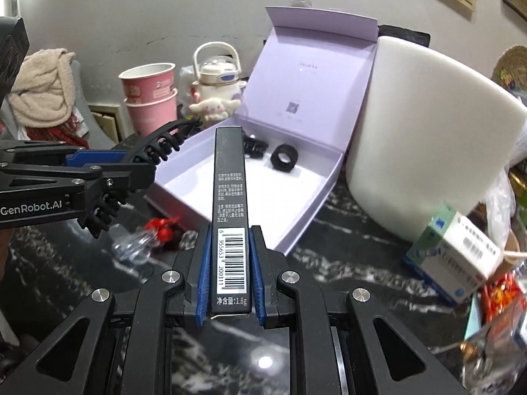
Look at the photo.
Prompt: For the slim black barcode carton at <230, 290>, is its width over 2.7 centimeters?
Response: No.

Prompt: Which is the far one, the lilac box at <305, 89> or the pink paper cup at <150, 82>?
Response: The lilac box is deeper.

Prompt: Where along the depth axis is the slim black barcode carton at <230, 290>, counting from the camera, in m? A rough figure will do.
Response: Somewhere near 0.09 meters.

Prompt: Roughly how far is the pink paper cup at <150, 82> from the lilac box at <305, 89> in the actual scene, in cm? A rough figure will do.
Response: 26 centimeters or so.

